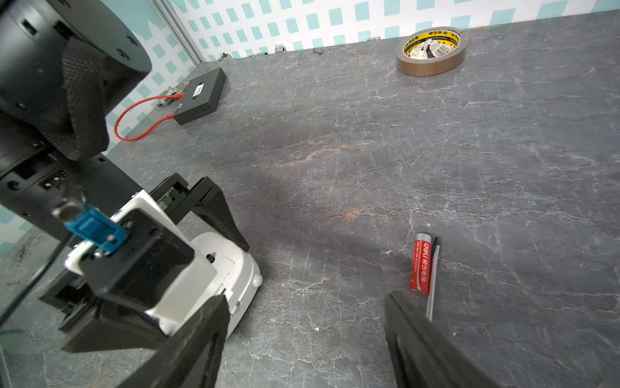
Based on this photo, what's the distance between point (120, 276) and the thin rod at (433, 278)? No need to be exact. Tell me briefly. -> Around 216 mm.
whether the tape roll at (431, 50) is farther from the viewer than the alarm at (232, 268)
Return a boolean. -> True
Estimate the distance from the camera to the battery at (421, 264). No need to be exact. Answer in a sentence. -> That's 189 mm.
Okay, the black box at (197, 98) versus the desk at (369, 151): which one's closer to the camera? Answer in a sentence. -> It's the desk.
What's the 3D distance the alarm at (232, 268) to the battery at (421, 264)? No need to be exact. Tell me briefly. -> Just about 178 mm.
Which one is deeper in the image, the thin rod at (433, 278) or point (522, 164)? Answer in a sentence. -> Point (522, 164) sits farther back.
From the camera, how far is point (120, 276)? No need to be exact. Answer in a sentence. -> I'd estimate 94 mm.
